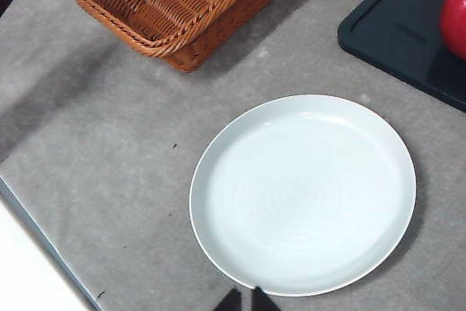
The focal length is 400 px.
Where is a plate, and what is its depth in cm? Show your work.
Pixel: (303, 193)
Edges: (189, 195), (415, 195)
Size in pixels = 415 − 189 = 226 px
True size ≈ 18.5 cm
Distance from the camera = focal length × true size ÷ size in pixels = 400 × 18.5 ÷ 226 = 32.7 cm
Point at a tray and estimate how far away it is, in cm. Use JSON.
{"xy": [398, 39], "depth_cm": 39.0}
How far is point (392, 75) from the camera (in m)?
0.38
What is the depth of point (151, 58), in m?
0.47
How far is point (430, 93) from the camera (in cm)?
35.8
